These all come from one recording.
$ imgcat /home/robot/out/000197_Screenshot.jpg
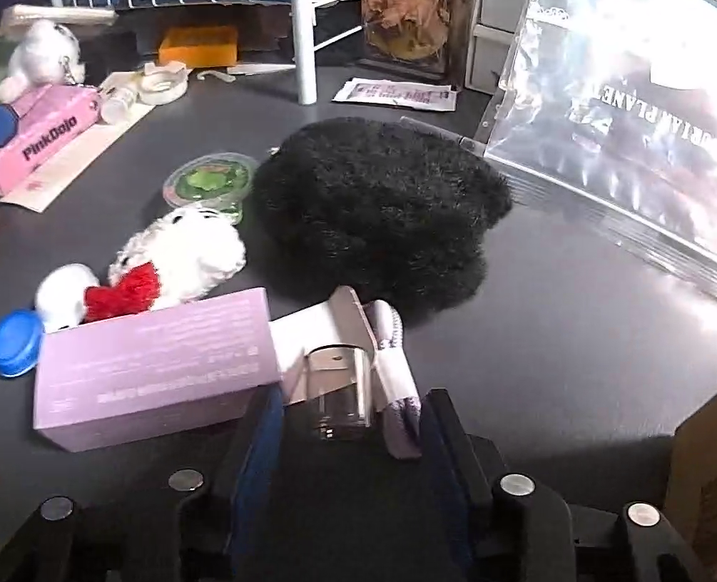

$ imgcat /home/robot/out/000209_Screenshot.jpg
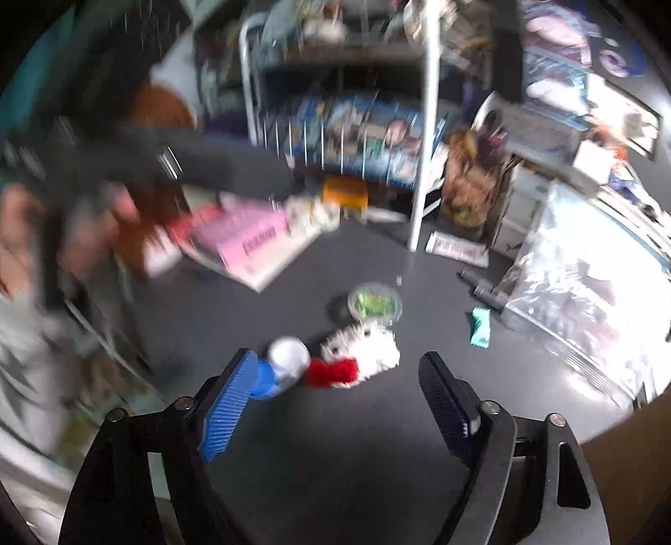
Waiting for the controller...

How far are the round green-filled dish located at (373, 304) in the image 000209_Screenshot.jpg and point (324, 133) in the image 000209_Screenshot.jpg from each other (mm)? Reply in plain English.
Somewhere around 276 millimeters.
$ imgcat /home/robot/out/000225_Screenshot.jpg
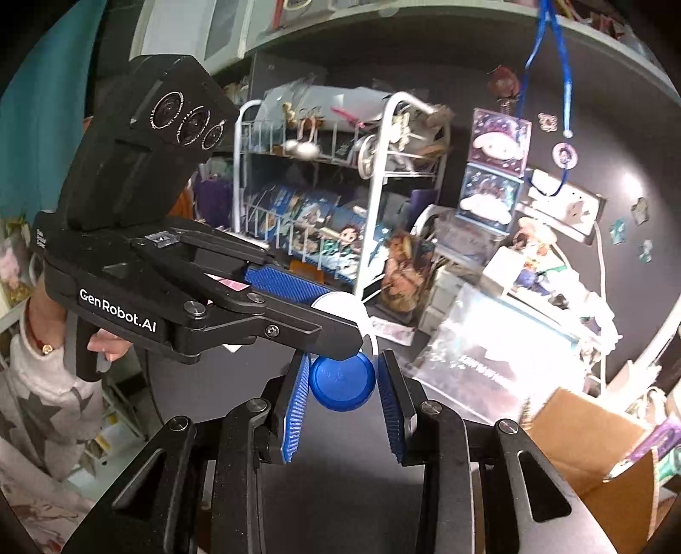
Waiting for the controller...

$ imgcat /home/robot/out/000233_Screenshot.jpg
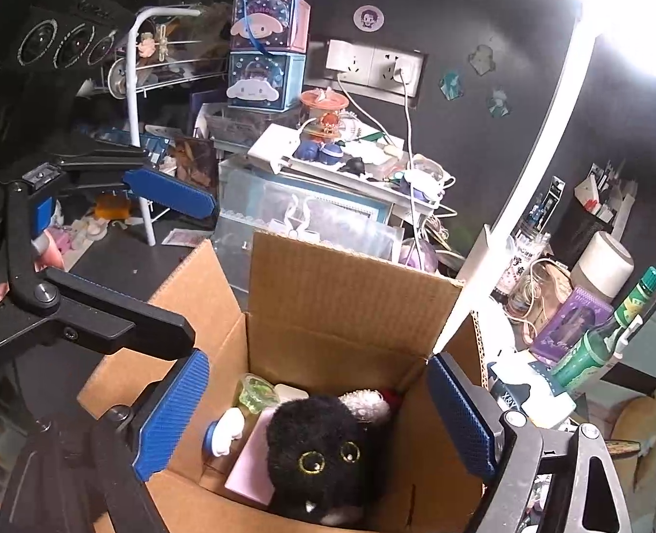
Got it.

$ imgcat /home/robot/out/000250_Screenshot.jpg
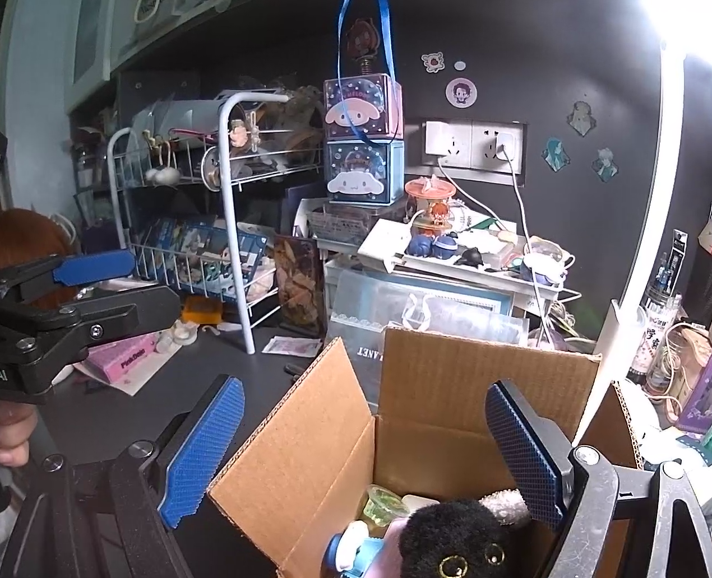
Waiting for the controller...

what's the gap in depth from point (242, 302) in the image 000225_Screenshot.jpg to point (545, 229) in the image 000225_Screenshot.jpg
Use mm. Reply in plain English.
About 217 millimeters further away.
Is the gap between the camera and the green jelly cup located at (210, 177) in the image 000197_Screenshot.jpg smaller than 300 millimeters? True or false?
true
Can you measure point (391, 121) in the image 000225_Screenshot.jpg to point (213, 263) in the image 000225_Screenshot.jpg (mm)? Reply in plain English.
261 millimeters or so.
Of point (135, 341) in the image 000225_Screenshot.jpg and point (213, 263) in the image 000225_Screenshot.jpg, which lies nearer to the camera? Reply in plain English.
point (135, 341) in the image 000225_Screenshot.jpg
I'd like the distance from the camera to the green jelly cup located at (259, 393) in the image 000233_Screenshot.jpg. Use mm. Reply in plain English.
Somewhere near 251 millimeters.
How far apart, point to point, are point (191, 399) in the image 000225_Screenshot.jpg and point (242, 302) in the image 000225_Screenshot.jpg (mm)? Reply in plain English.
286 millimeters
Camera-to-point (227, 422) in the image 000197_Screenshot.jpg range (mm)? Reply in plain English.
Approximately 135 millimeters.
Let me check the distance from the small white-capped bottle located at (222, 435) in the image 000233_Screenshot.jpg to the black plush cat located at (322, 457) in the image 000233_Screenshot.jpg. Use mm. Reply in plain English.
Somewhere around 84 millimeters.
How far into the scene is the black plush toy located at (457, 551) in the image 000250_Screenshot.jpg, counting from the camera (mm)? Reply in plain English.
164 millimeters from the camera.
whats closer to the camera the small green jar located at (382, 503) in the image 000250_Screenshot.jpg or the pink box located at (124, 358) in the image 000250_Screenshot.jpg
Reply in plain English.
The small green jar is closer to the camera.
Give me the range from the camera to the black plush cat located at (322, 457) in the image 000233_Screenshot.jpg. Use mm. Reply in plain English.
Depth: 183 millimeters.
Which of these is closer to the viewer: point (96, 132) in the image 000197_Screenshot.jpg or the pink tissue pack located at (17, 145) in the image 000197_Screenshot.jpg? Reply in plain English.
The pink tissue pack located at (17, 145) in the image 000197_Screenshot.jpg, I think.
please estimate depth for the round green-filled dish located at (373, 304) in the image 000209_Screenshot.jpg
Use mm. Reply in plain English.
223 millimeters or so.
